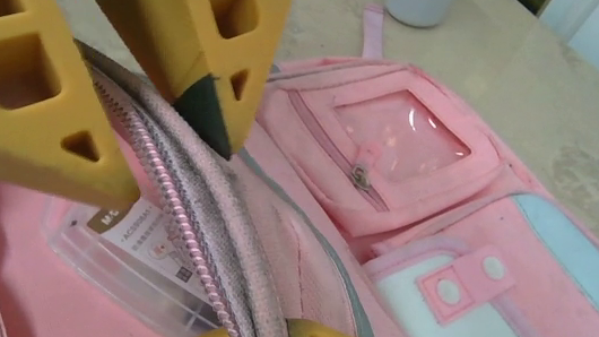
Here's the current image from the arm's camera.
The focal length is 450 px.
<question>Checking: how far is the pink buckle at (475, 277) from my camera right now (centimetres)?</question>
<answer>23.3 cm.</answer>
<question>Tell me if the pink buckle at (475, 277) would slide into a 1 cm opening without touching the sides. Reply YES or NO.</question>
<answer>NO.</answer>
